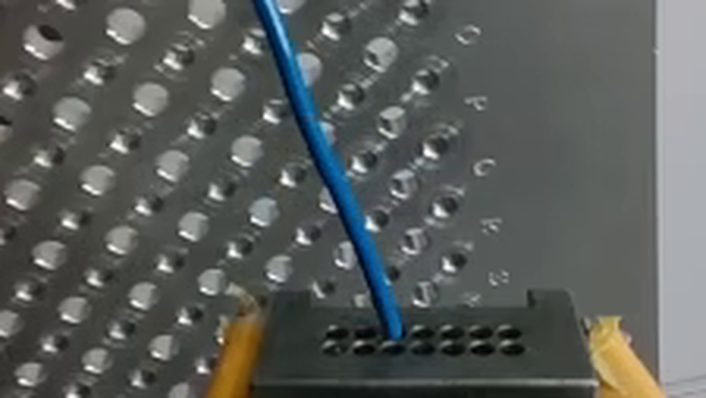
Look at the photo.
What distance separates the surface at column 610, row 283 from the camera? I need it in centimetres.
It's roughly 28.9 centimetres from the lens.
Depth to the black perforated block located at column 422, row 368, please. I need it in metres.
Close to 0.113 metres.
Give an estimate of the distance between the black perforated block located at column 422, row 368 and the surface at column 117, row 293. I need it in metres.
That's roughly 0.181 metres.
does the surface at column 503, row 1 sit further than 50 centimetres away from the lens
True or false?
False.
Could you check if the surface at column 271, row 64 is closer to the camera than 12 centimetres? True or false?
False.
